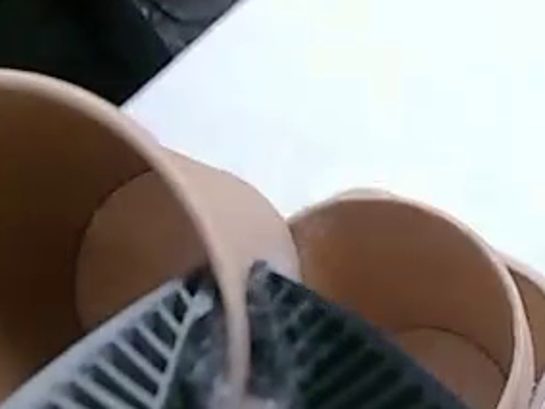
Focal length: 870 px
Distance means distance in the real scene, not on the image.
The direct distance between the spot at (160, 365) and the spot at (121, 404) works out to 1.0 centimetres.
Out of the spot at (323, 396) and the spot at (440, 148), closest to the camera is the spot at (323, 396).
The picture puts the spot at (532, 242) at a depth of 35.5 centimetres.
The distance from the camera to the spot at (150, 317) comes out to 11.1 centimetres.
